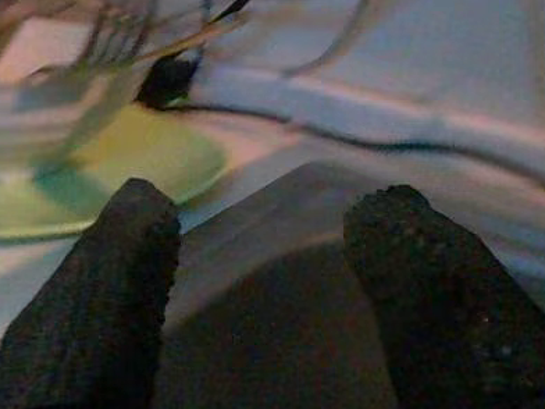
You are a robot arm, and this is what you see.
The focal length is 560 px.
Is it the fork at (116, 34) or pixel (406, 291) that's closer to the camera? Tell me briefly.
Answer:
Closer: pixel (406, 291)
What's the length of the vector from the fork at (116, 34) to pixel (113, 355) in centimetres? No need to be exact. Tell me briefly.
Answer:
I get 16 cm.
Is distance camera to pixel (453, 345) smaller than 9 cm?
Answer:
Yes.
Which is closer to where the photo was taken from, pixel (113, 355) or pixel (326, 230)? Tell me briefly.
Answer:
Looks like pixel (113, 355).
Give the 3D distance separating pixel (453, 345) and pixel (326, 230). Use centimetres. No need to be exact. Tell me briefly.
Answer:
I get 22 cm.
